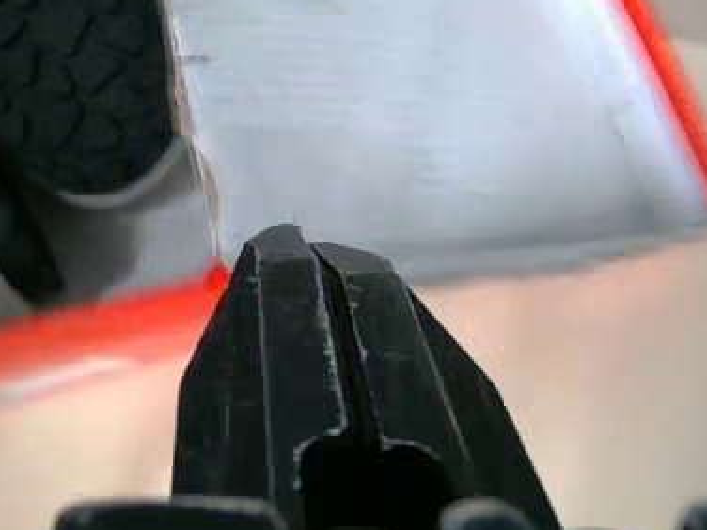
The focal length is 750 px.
Question: How far into the scene is the spot at pixel (356, 435), counting from the camera?
Answer: 0.062 metres

Question: The spot at pixel (192, 527) vs the spot at pixel (284, 280), which is nearer the lens?
Answer: The spot at pixel (192, 527)

Question: Is the spot at pixel (2, 171) at a shallower depth than the spot at pixel (429, 329)? Write 1 for yes and 0 for no.
Answer: 0

Question: Using depth, how far is the spot at pixel (192, 527) from the spot at pixel (502, 465)?
Answer: 0.027 metres

Question: 0.033 metres: is the spot at pixel (502, 465) farther than that from the camera? Write 1 for yes and 0 for no.
Answer: 1

Question: Is the gap between the camera and the spot at pixel (367, 258) smaller than 0.06 metres? Write 1 for yes and 0 for no.
Answer: 0

